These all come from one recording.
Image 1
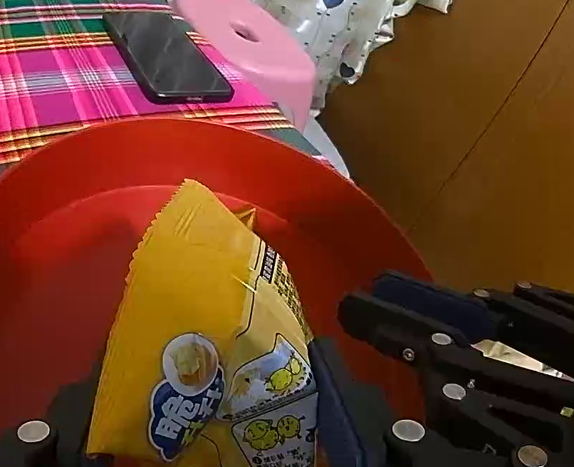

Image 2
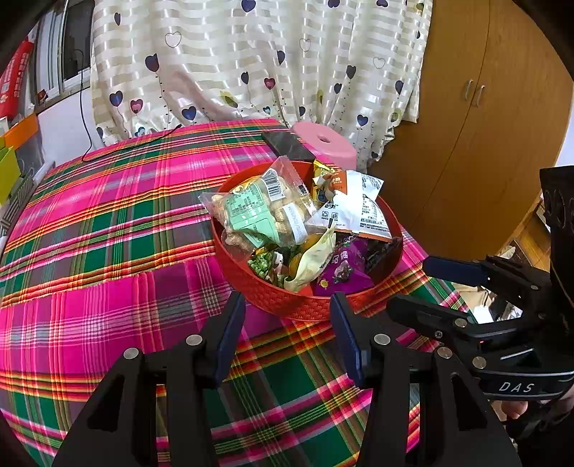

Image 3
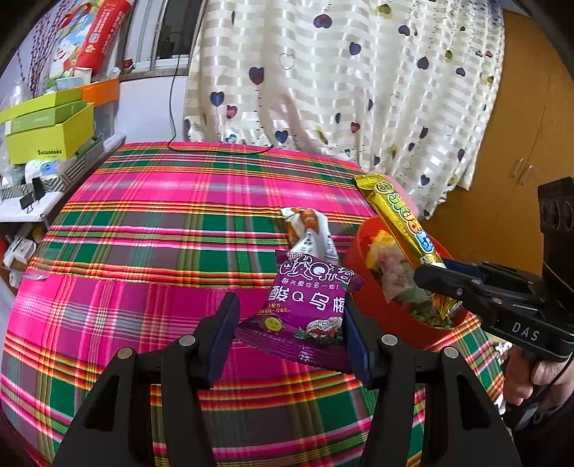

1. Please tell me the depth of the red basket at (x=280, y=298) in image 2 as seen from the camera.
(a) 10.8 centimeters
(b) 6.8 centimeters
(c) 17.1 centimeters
c
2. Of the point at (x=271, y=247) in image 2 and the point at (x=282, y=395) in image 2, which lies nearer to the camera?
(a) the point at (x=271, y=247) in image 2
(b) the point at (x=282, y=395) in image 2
b
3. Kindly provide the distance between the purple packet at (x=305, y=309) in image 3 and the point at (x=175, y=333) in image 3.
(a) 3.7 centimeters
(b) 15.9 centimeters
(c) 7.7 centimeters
b
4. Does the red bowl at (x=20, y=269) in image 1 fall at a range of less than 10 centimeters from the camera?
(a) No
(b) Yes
a
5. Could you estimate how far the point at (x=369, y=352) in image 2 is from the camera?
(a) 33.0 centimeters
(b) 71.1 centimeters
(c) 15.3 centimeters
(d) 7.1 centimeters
d
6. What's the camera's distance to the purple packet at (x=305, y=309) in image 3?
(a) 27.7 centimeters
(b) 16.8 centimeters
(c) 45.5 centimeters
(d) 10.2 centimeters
d
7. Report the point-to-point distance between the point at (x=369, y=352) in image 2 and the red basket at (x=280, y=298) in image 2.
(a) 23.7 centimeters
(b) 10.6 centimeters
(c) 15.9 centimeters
b
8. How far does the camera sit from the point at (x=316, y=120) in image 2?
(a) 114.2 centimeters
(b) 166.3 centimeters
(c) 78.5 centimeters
c
